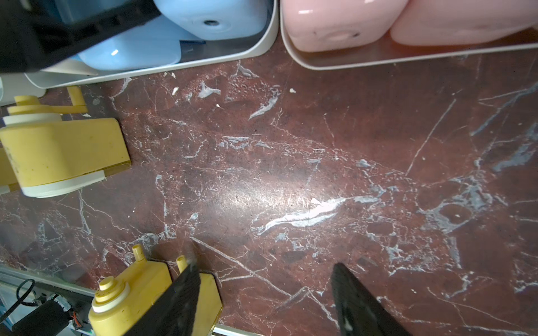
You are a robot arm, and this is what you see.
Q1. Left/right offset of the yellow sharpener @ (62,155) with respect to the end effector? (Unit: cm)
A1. left 19.3

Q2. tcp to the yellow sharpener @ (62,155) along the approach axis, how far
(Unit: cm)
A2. 10.0

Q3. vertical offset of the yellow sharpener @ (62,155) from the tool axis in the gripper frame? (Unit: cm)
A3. up 1.5

